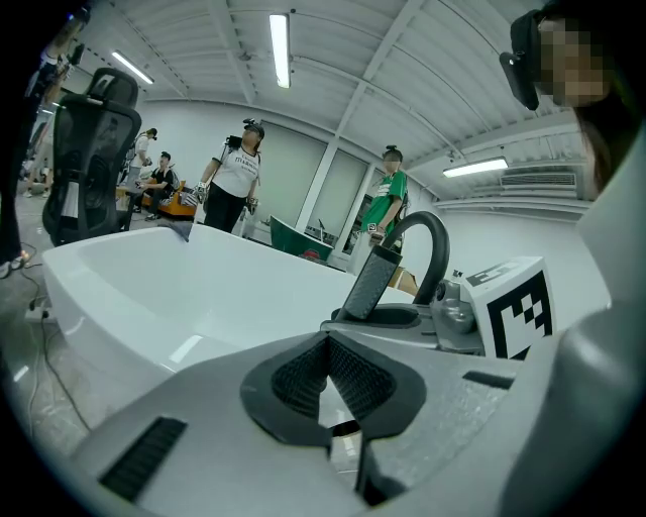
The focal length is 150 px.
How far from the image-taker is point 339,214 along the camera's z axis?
342.2 centimetres

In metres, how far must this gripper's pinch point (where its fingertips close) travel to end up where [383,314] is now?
0.082

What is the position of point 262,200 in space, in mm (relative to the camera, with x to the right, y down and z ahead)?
(-1353, -1244, 3052)

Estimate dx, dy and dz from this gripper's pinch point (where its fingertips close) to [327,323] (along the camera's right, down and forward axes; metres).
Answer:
(-0.006, 0.010, 0.031)

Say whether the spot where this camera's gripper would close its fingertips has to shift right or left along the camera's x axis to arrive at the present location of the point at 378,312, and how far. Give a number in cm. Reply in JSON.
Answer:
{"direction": "right", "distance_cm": 5.3}

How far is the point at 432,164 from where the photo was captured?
2.523 metres

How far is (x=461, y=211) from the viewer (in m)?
3.039

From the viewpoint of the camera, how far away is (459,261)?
284.9cm

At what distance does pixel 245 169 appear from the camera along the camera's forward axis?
4.081 feet

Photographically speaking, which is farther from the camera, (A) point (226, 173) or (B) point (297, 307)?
(A) point (226, 173)

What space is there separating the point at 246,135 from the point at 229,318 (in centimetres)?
156.4

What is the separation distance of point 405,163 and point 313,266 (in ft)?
12.113

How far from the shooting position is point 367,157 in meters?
3.086

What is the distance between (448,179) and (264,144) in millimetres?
4154

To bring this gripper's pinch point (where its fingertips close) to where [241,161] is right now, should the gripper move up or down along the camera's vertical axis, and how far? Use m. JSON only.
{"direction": "up", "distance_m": 0.962}

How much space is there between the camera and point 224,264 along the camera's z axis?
696mm

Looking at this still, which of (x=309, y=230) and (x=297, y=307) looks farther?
(x=309, y=230)

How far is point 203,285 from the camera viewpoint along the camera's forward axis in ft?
2.013

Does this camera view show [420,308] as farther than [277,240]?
No

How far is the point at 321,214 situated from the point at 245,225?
63.81 inches

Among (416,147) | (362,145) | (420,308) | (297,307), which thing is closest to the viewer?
(420,308)

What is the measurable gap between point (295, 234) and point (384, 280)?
2391 mm

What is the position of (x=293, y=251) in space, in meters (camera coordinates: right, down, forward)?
(-0.551, -0.101, 2.565)

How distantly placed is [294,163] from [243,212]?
156.0 centimetres

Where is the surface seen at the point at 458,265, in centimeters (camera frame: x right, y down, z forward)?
(305.4, 16.6, 285.1)

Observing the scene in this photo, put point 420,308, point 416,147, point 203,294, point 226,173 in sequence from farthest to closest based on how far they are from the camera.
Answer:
point 416,147, point 226,173, point 203,294, point 420,308

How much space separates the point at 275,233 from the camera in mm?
2505
